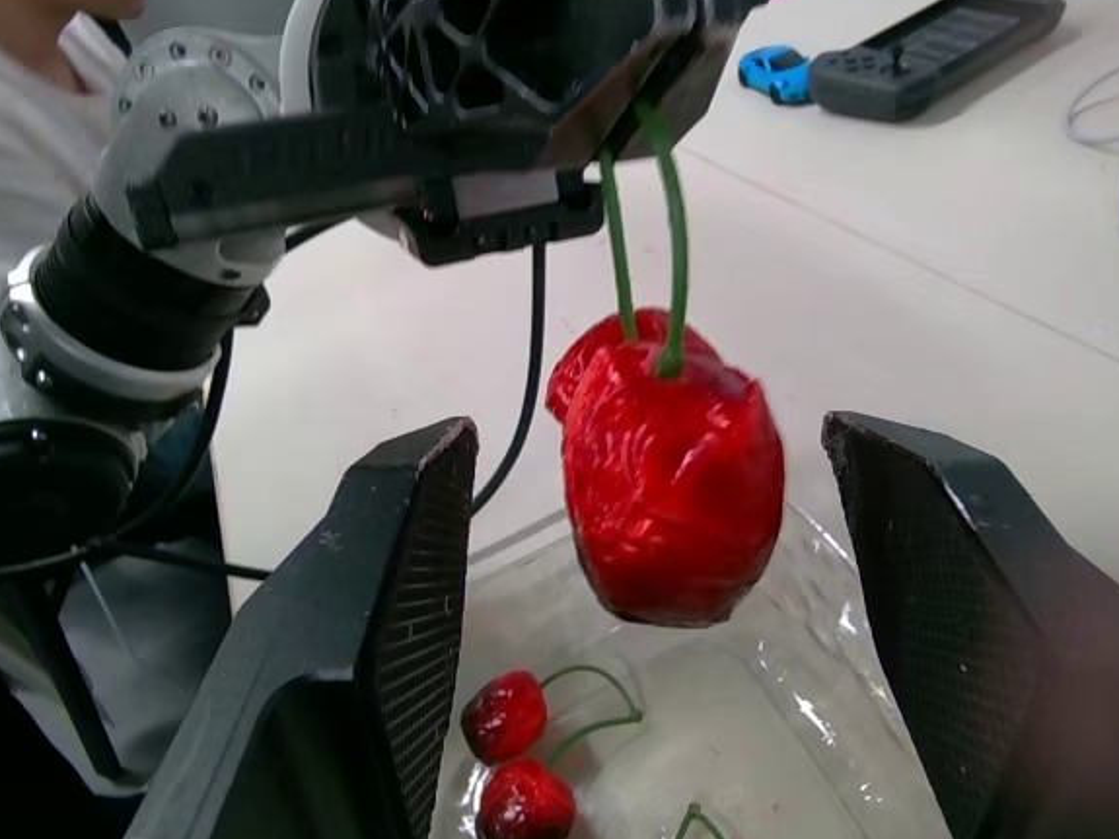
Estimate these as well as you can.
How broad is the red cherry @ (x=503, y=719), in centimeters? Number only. 3.0
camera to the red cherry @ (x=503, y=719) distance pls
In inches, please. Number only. 10.1
